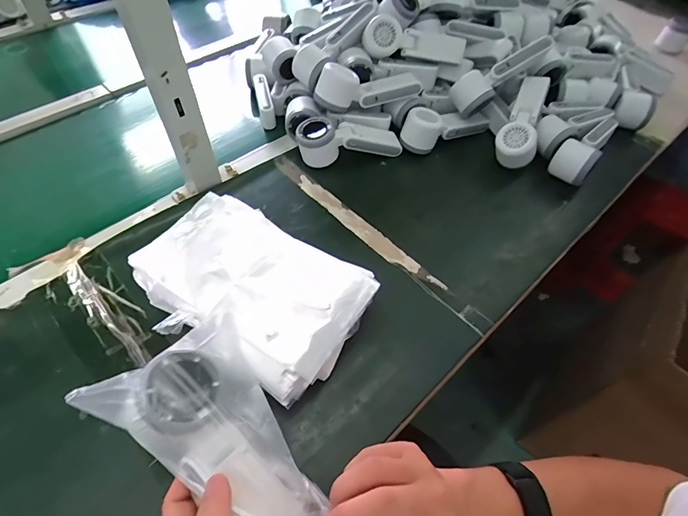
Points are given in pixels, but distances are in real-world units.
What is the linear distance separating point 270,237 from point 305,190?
0.154m

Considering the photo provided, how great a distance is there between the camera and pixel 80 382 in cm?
42.4

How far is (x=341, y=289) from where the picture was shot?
0.446 metres

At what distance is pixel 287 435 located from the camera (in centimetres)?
38.7

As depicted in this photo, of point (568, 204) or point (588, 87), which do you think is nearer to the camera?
point (568, 204)

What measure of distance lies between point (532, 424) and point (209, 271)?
0.890 meters

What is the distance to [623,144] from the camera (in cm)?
70.9

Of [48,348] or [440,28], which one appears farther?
[440,28]

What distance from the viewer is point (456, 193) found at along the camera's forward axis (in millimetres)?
620

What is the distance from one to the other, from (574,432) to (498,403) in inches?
9.72

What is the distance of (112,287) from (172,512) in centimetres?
29.6

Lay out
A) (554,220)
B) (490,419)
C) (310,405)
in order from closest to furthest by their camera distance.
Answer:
(310,405) < (554,220) < (490,419)

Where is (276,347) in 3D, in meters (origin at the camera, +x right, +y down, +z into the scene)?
(-0.067, 0.089, 0.397)

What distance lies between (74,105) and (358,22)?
52.6cm

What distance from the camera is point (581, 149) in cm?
60.8

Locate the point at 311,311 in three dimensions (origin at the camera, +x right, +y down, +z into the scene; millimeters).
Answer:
(-35, 56, 424)

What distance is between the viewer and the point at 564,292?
129.7cm

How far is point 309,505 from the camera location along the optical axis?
0.270 meters

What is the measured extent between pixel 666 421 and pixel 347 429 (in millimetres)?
657

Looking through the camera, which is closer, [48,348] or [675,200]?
[48,348]

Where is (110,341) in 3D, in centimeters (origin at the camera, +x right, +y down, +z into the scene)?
(-26.1, 9.3, 44.9)

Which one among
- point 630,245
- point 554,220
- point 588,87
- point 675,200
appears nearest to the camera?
point 554,220

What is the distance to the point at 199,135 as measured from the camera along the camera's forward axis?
51.2 centimetres
